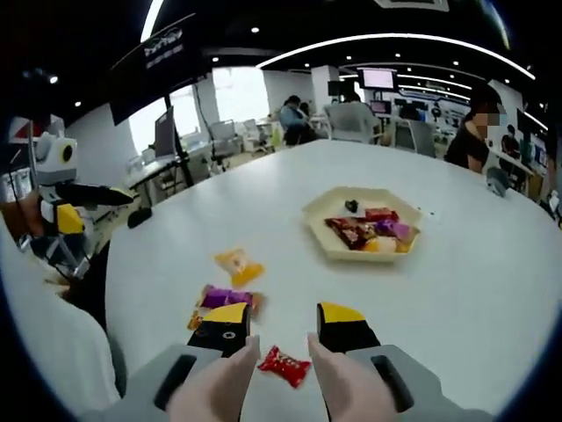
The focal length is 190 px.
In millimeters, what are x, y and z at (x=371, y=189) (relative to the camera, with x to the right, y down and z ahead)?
(182, -60, 359)

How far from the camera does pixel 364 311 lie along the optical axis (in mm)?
179

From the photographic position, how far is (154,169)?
649mm

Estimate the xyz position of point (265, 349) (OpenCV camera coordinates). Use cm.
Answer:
(-1.9, 13.8, 15.9)

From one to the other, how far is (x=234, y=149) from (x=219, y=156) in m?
0.260

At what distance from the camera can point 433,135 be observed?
3.186 feet

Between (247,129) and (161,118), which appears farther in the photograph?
(247,129)

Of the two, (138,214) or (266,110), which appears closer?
(138,214)

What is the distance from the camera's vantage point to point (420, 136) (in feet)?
2.634

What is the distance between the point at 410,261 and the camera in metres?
0.224

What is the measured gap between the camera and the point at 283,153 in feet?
2.798

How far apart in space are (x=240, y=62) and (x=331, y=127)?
13.954 feet

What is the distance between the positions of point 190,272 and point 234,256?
89 mm

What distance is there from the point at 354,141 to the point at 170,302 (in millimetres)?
1903

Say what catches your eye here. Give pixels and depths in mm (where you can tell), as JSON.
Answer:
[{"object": "hexagonal tray", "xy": [327, 248], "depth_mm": 247}, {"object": "bench", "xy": [474, 290]}, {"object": "red candy", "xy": [283, 366], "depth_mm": 135}]

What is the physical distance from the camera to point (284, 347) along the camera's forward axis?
0.523 feet

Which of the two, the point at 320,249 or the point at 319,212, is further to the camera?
the point at 319,212

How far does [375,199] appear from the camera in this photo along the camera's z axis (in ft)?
1.160
